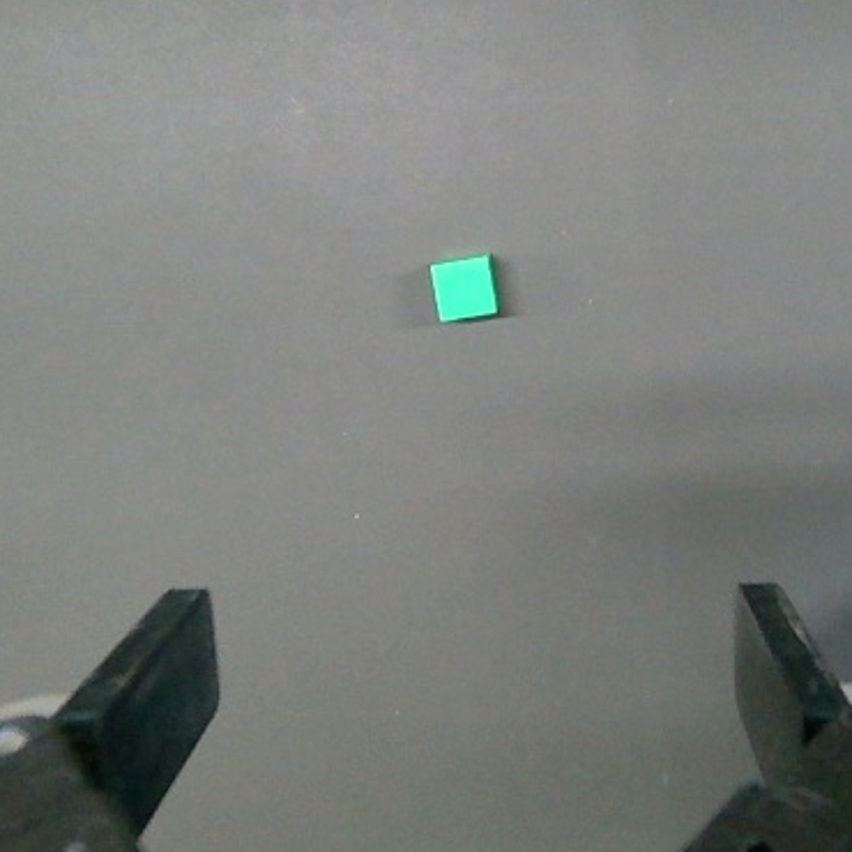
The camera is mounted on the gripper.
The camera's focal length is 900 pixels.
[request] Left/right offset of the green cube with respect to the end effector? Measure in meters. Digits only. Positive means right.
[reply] -0.033
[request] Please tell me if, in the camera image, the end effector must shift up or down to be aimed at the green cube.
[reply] up
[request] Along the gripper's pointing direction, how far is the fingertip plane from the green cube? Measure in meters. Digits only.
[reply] 0.385
